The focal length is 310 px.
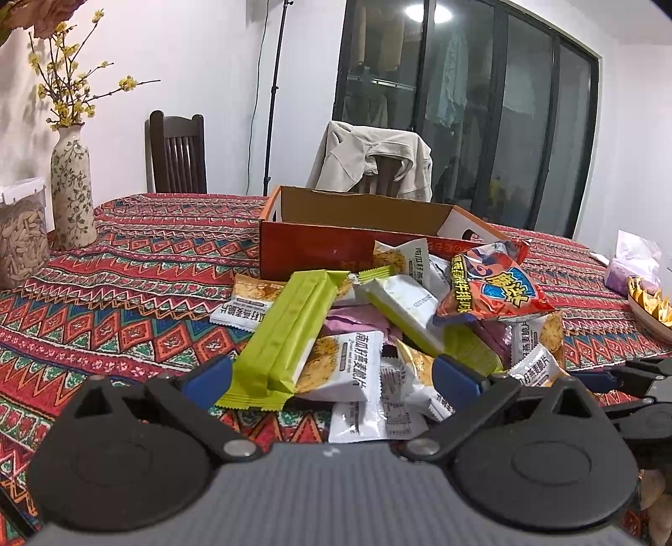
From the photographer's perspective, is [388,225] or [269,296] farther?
[388,225]

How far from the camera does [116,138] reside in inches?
22.54

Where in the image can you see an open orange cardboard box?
(357,248)

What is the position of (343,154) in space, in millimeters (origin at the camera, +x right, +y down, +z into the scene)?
(47, -544, 1293)

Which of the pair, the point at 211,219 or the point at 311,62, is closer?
the point at 211,219

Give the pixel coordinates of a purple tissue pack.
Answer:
[633,264]

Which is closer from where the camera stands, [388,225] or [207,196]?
[388,225]

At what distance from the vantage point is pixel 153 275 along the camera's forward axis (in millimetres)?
327

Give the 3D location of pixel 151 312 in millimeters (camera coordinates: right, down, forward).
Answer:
(-172, 31, 263)

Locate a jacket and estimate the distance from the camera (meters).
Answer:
[370, 164], 1.323 meters

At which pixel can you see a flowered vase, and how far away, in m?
(71, 185), 0.324 m

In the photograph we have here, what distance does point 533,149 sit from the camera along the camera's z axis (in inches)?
79.00

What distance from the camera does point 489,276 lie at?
255 mm

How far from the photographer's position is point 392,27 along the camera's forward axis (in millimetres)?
1654

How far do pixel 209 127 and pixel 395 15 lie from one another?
1615 millimetres

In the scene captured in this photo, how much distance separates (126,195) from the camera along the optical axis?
0.676m

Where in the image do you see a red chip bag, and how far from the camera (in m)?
[492,285], 0.235 m

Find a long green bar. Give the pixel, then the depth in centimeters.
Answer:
(285,331), 20.9 centimeters

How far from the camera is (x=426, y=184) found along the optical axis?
1.345 meters

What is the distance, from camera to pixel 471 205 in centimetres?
222.4

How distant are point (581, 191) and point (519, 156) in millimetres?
829

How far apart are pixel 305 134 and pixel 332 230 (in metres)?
1.694

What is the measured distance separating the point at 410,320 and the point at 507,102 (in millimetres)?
2483
